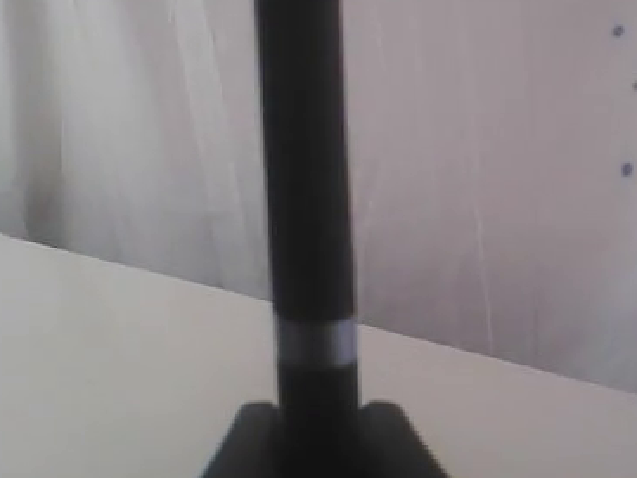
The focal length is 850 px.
depth of the point at column 622, row 2
A rough figure will do.
64 centimetres.
depth from camera for the point at column 412, row 2
A rough figure will do.
The camera is 77 centimetres from the point at column 412, row 2.
Less than 240 centimetres from the camera: is that where the point at column 87, row 116 is? Answer yes or no.
Yes.
Which one is closer to the lens, the point at column 59, row 109 or the point at column 109, row 437, in this image?
the point at column 109, row 437
which is nearer, the point at column 90, row 51 or the point at column 540, row 475
The point at column 540, row 475 sits closer.
What is the direct line distance between the point at column 90, row 51 and the point at column 412, row 2? A rough figure will do.
roughly 54 centimetres
